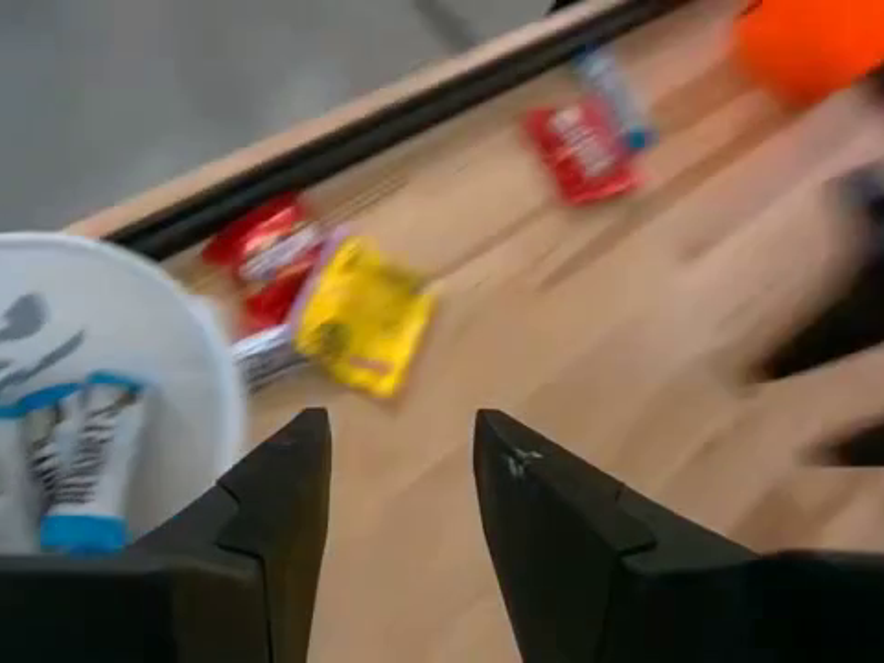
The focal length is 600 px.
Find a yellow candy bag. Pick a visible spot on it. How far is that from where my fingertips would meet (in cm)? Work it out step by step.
Where the fingertips would meet: at (409, 440), depth ≈ 11.0 cm
Yellow candy bag: at (363, 304), depth ≈ 34.6 cm
Forward = object depth - fingertip depth = 34.6 - 11.0 = 23.6 cm
Right of the fingertips ≈ -0.4 cm
Down from the fingertips ≈ -3.7 cm
Total distance = √(forward² + right² + down²) = √(23.6² + (-0.4)² + (-3.7)²) = 23.9 cm
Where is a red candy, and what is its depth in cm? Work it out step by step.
Location: (573, 131)
Edges: (560, 110), (606, 196)
Size in the image = √((606 - 560)² + (196 - 110)²) = 98 px
Real size ≈ 7.4 cm
Depth = focal length × real size / size in the image = 600 × 7.4 / 98 = 45.3 cm
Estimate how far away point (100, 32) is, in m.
1.455
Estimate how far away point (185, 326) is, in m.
0.228
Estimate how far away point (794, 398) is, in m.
0.401
